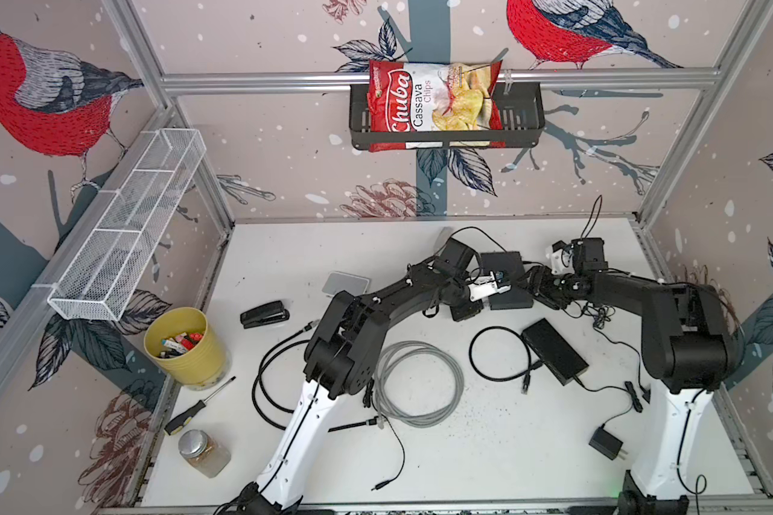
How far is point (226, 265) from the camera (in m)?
1.150
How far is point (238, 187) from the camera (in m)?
1.192
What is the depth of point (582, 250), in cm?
87.5
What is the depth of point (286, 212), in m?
1.262
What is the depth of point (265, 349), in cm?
98.0
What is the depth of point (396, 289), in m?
0.718
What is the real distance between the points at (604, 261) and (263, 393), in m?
0.743
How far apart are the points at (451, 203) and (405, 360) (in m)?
0.489
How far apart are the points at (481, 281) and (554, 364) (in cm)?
23.3
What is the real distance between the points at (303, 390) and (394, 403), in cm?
30.8
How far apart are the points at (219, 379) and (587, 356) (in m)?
0.795
